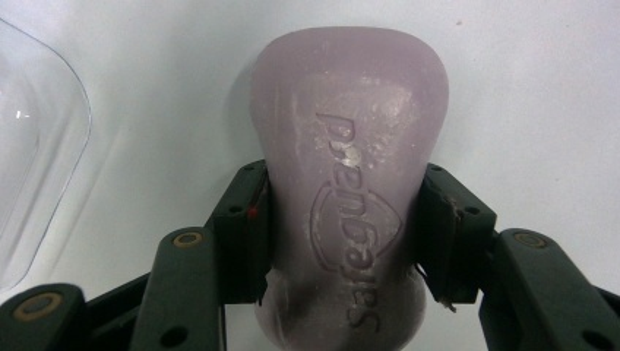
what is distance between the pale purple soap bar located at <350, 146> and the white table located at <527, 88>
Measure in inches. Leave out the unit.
2.8
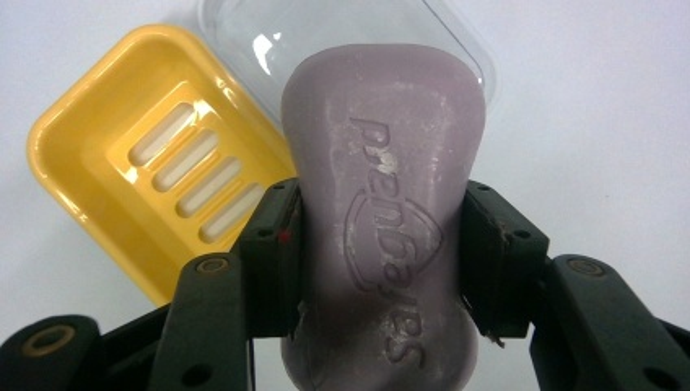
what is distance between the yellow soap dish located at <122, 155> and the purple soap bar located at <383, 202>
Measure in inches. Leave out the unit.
6.3
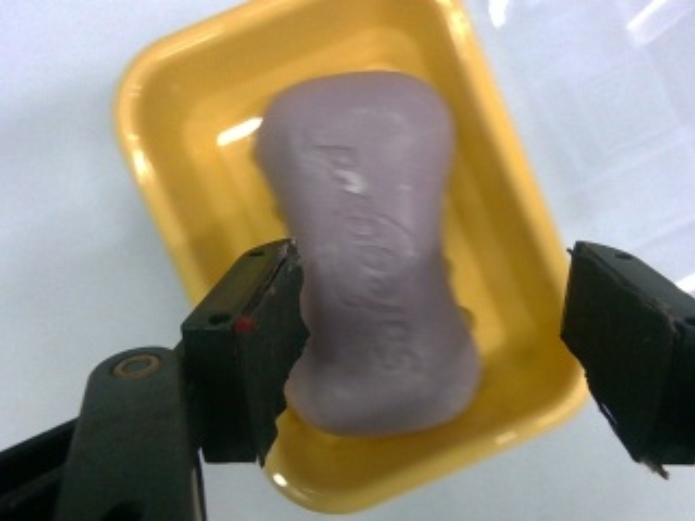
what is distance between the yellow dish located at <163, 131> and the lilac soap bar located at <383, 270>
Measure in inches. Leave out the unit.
2.7
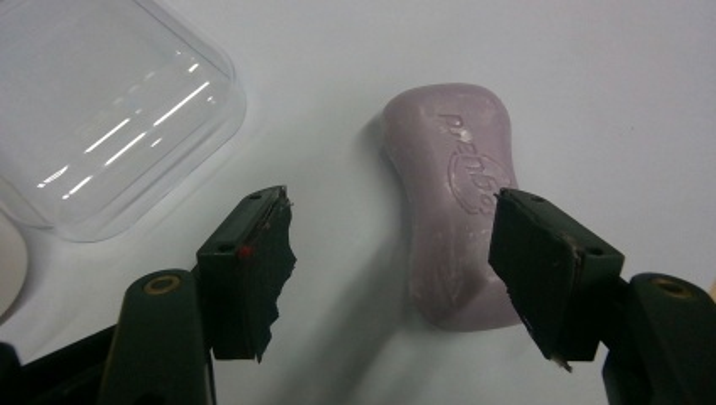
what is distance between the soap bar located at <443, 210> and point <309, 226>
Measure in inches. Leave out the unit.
2.1
